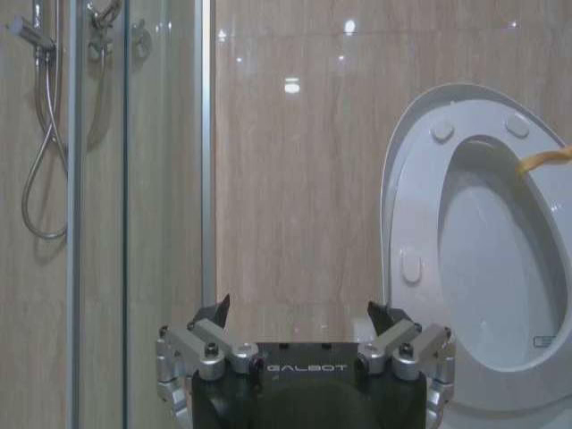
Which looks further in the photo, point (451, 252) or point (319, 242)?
point (319, 242)

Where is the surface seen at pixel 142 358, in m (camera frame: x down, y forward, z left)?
(0.172, 0.470, 0.231)

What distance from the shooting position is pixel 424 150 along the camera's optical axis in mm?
514

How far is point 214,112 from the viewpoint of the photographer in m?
0.791

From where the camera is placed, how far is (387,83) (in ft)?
2.638

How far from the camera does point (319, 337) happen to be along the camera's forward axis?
0.743 metres

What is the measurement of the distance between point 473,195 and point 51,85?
1075 mm

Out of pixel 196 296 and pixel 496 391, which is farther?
pixel 196 296

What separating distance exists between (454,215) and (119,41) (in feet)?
2.031

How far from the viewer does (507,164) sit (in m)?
0.515

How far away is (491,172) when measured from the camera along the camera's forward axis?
0.541 m

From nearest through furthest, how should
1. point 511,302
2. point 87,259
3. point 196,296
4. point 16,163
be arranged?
point 87,259 < point 511,302 < point 196,296 < point 16,163

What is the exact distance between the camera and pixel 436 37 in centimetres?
80.8

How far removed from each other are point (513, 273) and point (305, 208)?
0.455m

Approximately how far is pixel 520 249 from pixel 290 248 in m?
0.485

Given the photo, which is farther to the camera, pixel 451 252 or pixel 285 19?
pixel 285 19

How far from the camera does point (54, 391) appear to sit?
30.95 inches

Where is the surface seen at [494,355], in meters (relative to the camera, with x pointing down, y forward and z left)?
(0.179, 0.493, -0.364)

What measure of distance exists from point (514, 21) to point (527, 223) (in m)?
0.546

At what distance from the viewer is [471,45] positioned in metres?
0.802

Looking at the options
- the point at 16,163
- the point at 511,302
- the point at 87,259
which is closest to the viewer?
the point at 87,259

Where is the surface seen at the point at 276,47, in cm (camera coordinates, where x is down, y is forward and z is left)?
(-36.2, 82.1, 2.4)

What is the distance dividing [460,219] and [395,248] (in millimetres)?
185
